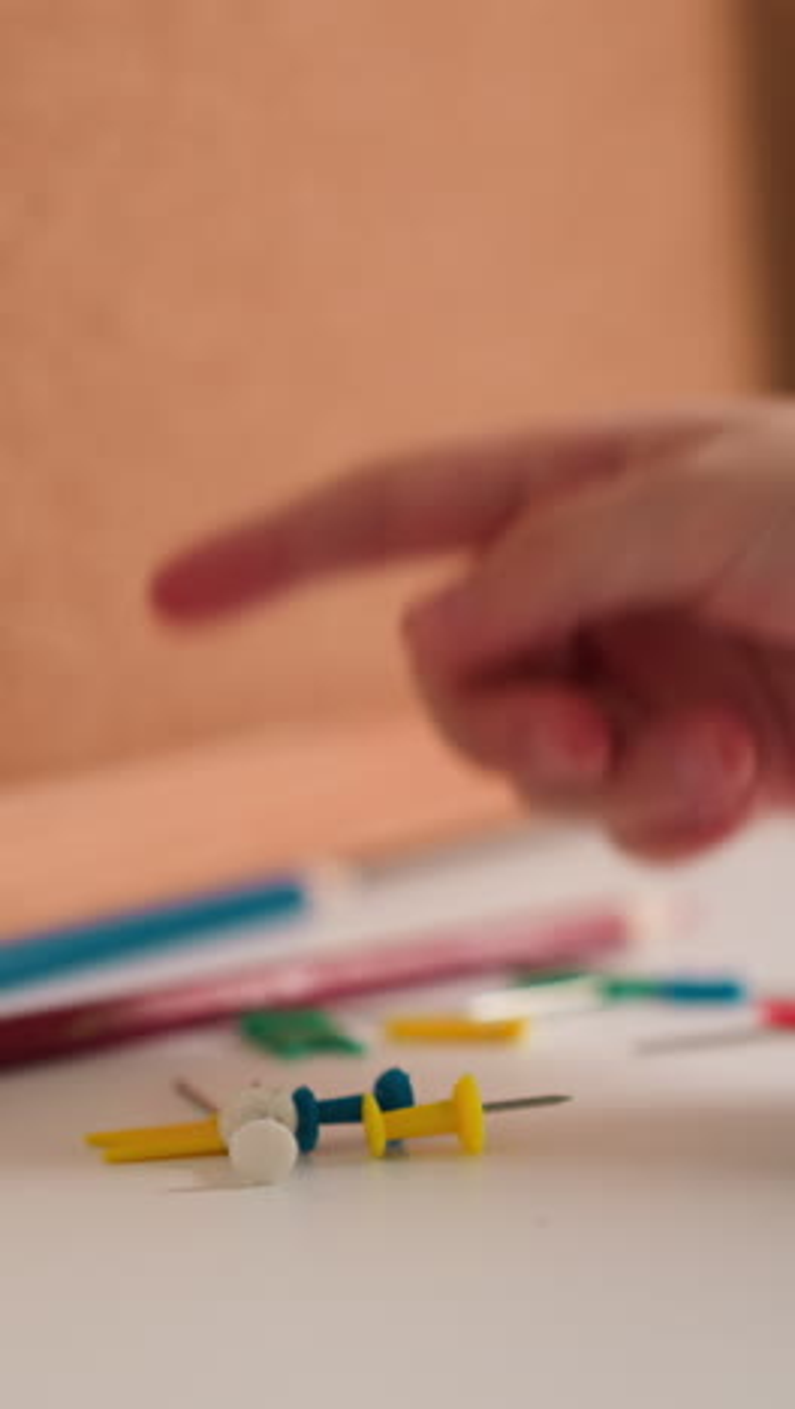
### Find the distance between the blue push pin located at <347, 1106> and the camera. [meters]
roughly 0.26 m

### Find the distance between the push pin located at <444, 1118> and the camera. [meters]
roughly 0.26 m

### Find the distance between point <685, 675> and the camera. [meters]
roughly 0.35 m

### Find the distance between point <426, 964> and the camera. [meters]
roughly 0.33 m

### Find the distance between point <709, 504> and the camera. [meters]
roughly 0.30 m

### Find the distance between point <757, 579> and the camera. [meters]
roughly 0.30 m

